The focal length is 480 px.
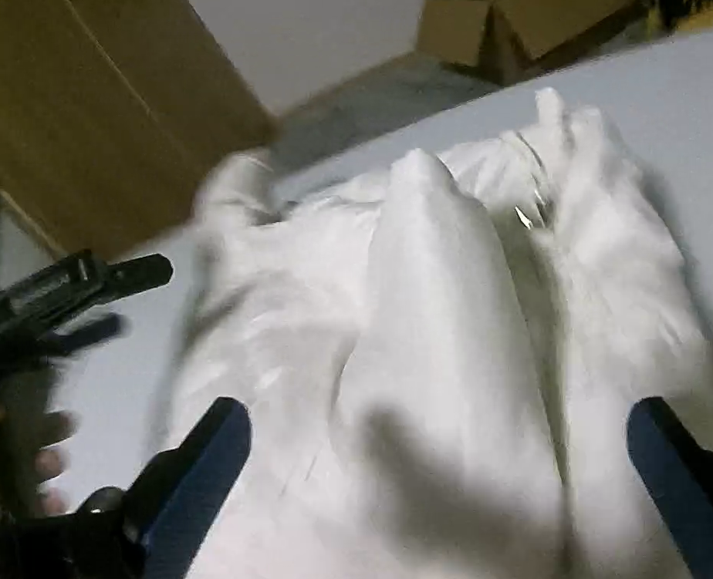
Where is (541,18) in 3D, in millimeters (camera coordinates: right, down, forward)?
(449, -702, 1004)

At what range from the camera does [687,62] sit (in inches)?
12.33

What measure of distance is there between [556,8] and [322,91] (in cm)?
107.2

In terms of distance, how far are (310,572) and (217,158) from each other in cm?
156.0

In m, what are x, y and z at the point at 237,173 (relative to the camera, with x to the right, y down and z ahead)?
(-0.116, -0.108, 0.434)

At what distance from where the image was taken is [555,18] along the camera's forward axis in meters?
1.01

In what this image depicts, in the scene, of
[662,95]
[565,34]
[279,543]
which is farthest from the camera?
[565,34]

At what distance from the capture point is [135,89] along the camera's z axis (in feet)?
4.22

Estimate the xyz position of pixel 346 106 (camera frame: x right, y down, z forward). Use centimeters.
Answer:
(-5.1, -66.6, 164.5)

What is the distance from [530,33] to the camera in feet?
3.34

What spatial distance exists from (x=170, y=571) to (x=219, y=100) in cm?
182.7

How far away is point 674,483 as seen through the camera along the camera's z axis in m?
0.07

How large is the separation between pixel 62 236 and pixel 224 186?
810 mm

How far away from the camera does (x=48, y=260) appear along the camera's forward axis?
93.4 cm

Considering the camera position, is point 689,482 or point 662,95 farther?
point 662,95

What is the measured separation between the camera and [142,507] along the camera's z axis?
0.241 ft

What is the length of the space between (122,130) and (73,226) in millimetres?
364

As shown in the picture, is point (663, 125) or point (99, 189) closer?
point (663, 125)

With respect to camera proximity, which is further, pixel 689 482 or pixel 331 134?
pixel 331 134

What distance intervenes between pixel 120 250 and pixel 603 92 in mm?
1150

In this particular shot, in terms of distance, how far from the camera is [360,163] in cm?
48.9

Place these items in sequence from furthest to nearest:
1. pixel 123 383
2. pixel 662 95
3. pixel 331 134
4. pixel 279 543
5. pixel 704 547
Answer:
pixel 331 134
pixel 123 383
pixel 662 95
pixel 279 543
pixel 704 547

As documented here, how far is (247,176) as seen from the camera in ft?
1.42
